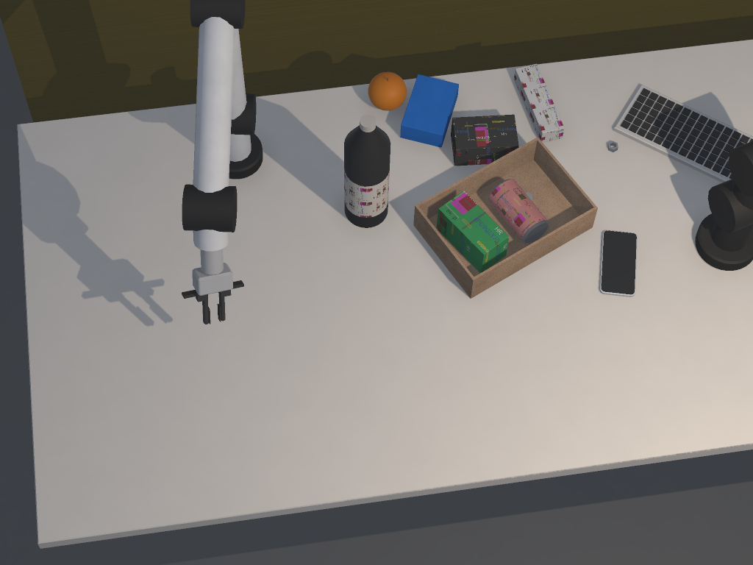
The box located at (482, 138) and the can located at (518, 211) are 0.19 m apart.
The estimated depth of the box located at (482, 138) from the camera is 3.11 m.
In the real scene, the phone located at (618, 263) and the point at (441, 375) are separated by 0.43 m, point to point.
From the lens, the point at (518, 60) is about 3.63 m away.
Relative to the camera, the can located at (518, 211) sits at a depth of 3.02 m.
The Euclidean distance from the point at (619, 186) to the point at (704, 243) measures 0.22 m.
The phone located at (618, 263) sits 3.04 m from the camera.
